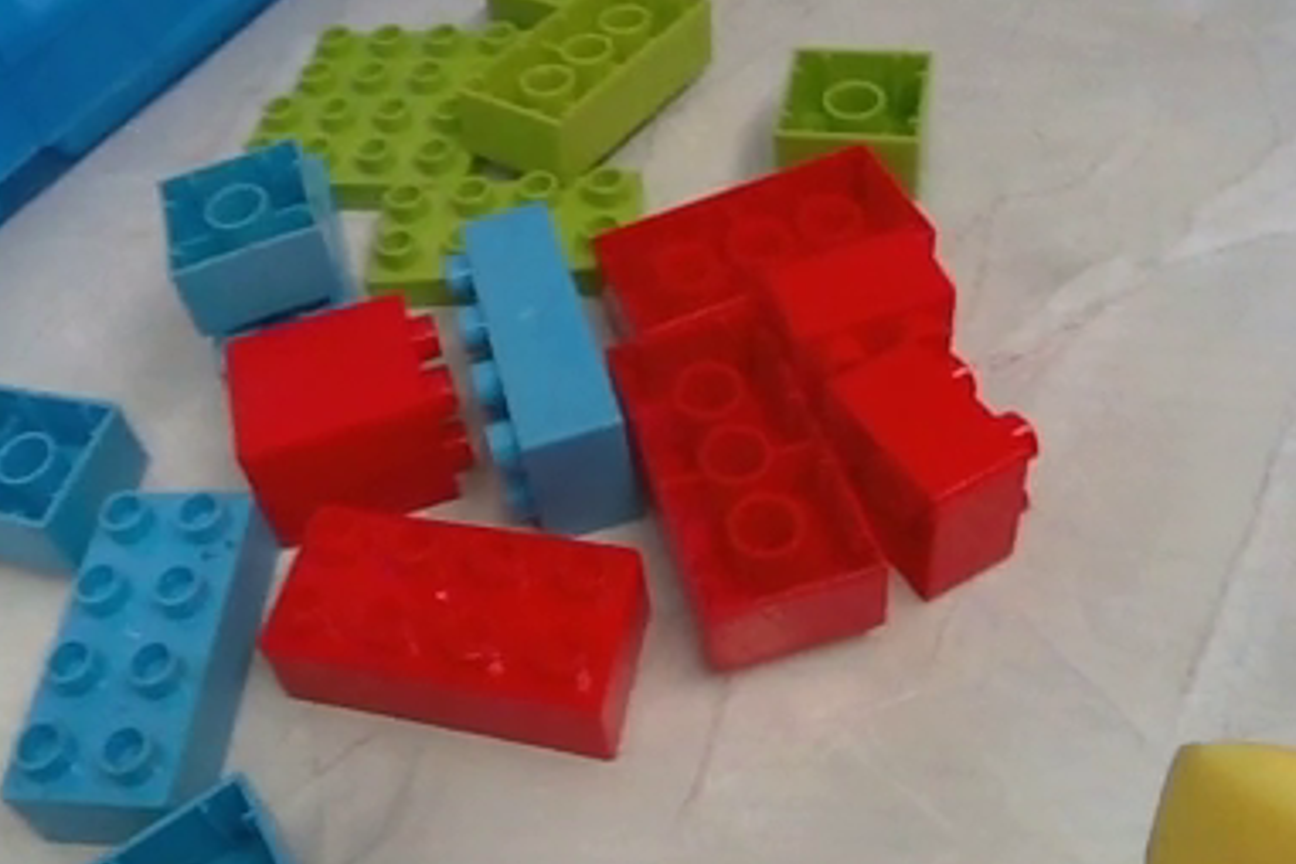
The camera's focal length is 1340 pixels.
- Were this image turned on its side clockwise, would the red lego seen at (474, 630) be shown below or above the green brick seen at (852, 96)?
A. above B. below
- A
- If you flipped this picture across its horizontal axis, on which side of the blue brick seen at (147, 665) would the green brick seen at (852, 96) be: right or left?
A. right B. left
- A
- If the red lego seen at (474, 630) were mistakenly moved to exactly where the blue brick seen at (147, 665) is, would it shift to the right or left?
A. right B. left
- B
